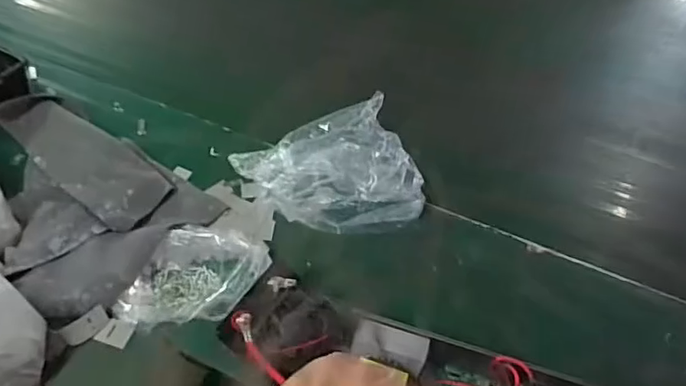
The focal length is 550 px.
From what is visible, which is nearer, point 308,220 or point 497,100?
point 308,220

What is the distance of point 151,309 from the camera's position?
22.62 inches

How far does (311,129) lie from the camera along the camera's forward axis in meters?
0.694

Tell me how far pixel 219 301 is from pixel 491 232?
0.328 m

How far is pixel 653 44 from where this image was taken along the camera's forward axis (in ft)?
3.955

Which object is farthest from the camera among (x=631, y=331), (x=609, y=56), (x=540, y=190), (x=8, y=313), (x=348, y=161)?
(x=540, y=190)

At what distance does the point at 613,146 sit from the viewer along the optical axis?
4.283 feet

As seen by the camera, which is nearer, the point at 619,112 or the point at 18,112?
the point at 18,112

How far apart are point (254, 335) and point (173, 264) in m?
0.158

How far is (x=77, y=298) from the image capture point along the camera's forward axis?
1.798 feet

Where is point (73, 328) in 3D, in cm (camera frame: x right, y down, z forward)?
(-26.7, 13.4, 54.7)

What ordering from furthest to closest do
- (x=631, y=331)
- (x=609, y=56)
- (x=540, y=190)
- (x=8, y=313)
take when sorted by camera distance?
(x=540, y=190)
(x=609, y=56)
(x=631, y=331)
(x=8, y=313)

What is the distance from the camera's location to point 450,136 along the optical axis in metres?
1.418

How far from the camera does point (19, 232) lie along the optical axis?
611mm

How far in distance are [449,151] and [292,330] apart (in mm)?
997

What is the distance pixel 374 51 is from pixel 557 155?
53.2 cm

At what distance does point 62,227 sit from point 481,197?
3.814ft

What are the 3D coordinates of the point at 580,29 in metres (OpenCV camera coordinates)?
(0.558, -0.383, 1.292)

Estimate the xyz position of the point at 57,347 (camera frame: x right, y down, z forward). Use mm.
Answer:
(-285, 154, 548)

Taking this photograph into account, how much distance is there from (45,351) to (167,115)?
1.133 feet

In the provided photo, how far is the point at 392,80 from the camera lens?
4.684ft

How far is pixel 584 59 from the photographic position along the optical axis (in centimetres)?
131.4
